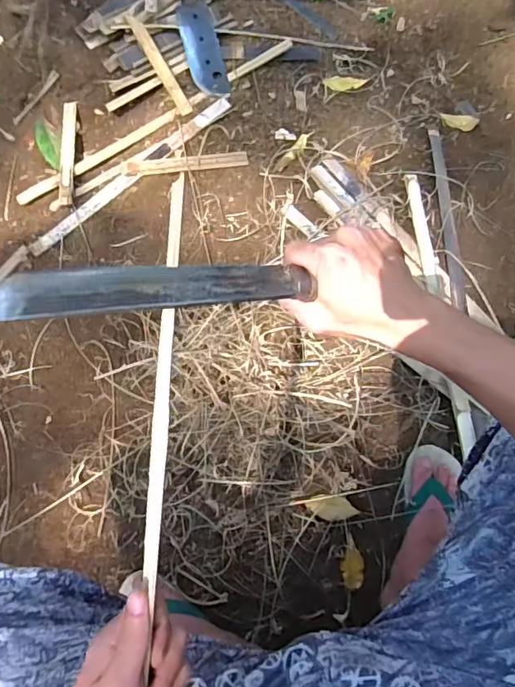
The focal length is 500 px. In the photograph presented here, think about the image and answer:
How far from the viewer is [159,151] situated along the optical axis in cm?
99.7

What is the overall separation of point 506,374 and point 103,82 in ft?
3.385

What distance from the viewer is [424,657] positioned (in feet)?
1.588

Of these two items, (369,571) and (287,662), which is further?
(369,571)

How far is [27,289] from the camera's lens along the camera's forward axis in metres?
0.317

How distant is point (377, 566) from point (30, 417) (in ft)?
2.047

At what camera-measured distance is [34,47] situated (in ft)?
3.606

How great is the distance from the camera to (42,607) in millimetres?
463

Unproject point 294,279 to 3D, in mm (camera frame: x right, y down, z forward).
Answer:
(30, -52, 394)

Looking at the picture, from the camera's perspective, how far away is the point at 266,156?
997 millimetres

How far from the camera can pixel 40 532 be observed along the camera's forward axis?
0.826m

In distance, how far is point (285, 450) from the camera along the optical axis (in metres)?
0.817

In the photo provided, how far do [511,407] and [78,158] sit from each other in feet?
3.152

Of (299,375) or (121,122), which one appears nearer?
(299,375)

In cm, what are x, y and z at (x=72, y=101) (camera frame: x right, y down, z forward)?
(-39.2, -51.8, 105.2)

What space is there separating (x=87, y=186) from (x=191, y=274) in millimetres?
744

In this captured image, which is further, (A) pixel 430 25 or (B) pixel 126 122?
(A) pixel 430 25

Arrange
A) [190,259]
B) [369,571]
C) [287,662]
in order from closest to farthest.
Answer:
1. [287,662]
2. [369,571]
3. [190,259]

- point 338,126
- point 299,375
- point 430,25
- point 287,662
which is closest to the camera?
point 287,662

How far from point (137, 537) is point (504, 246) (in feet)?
2.753

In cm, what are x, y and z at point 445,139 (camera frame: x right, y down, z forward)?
(41.3, -44.8, 104.5)

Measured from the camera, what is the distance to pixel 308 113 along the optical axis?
1.046m

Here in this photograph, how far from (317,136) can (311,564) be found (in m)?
0.800
